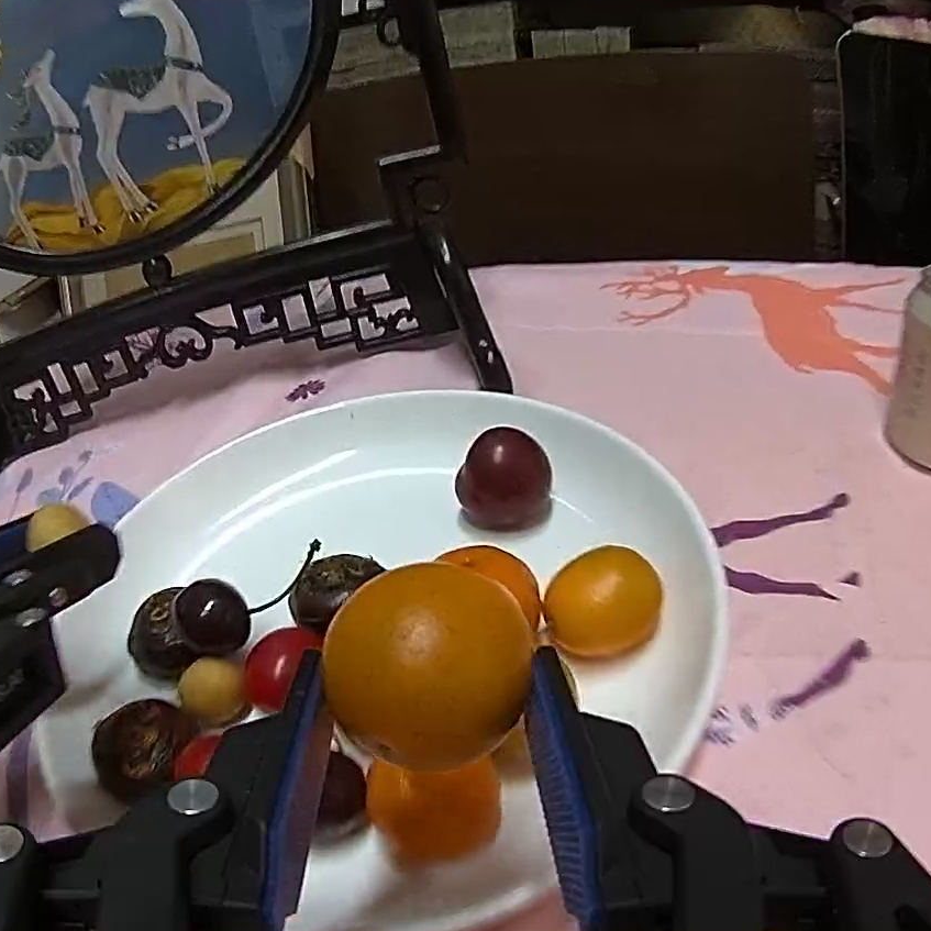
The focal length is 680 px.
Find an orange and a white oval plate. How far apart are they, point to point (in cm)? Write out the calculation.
Orange: pixel (428, 650), depth: about 10.5 cm
White oval plate: pixel (361, 476), depth: about 32.7 cm
Offset in the image plane: about 4.8 cm
Depth offset = 32.7 - 10.5 = 22.2 cm
Total distance = sqrt(offset in the image plane^2 + depth offset^2) = sqrt(4.8^2 + 22.2^2) = 22.7 cm
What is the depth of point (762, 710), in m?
0.200
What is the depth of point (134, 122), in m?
0.328
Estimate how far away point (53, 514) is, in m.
0.190
